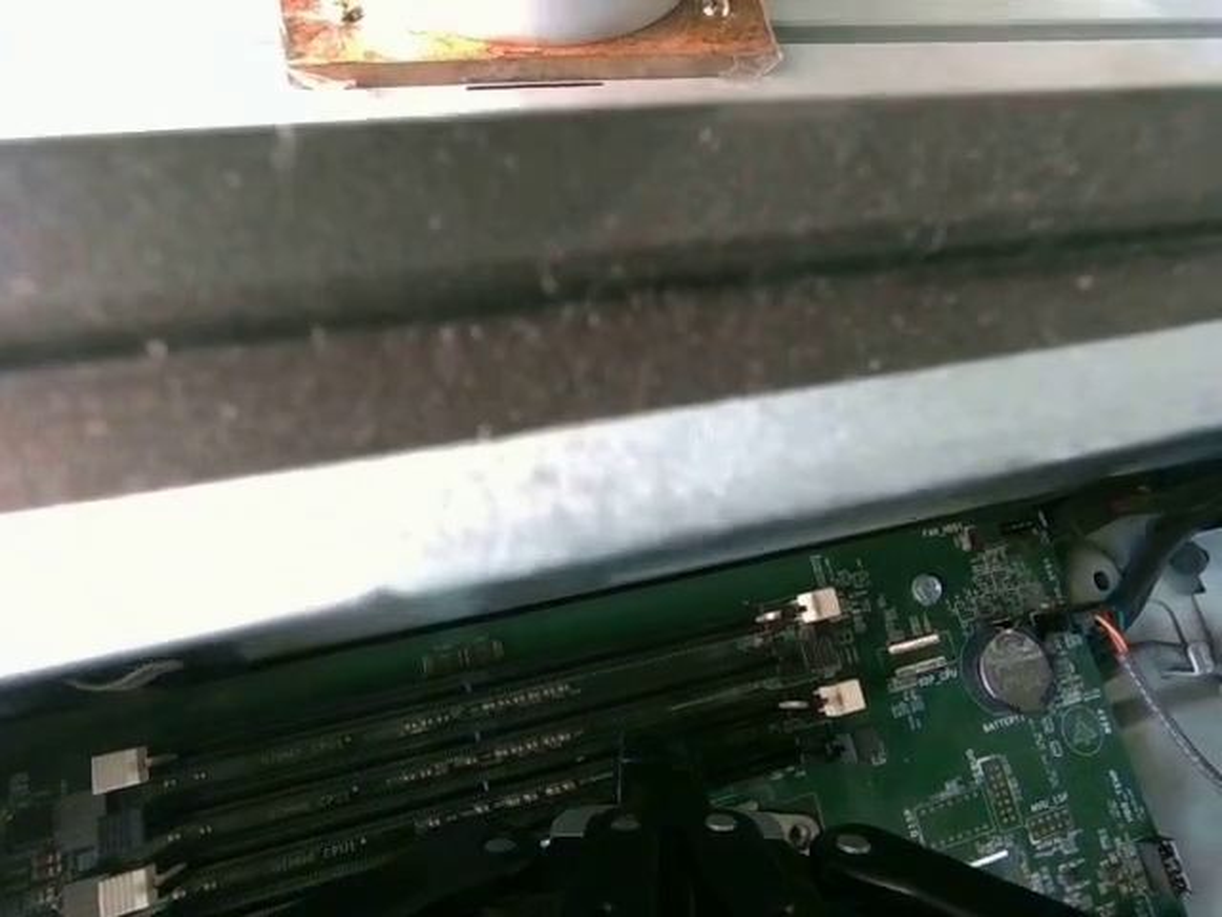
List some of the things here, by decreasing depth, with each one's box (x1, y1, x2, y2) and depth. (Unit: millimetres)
- black cable: [1107, 497, 1222, 630], 224 mm
- copper plate: [281, 0, 781, 88], 217 mm
- green circuit board: [722, 522, 1184, 917], 187 mm
- black memory slot: [130, 630, 785, 802], 157 mm
- black memory slot: [164, 665, 810, 864], 152 mm

